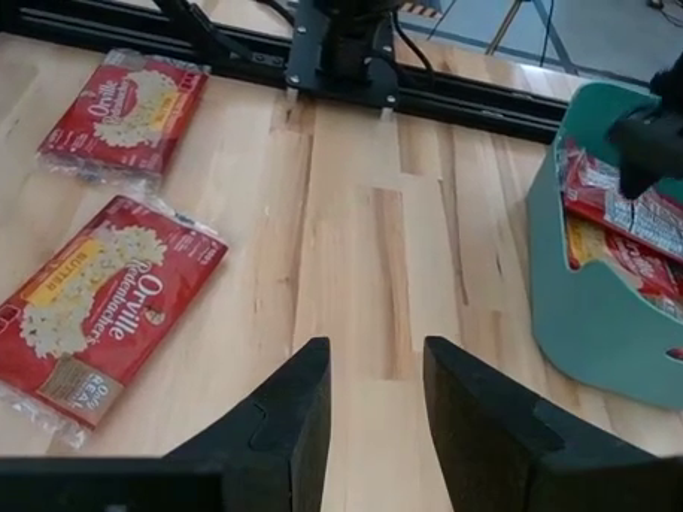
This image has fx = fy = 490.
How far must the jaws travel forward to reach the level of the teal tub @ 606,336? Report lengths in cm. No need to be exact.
About 21cm.
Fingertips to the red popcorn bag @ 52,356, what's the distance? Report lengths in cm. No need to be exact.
About 27cm.
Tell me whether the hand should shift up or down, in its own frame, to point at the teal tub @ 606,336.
Down.
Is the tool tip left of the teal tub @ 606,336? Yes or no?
Yes.
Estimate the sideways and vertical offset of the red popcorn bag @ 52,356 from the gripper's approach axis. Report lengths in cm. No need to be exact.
Left: 19cm, then down: 10cm.
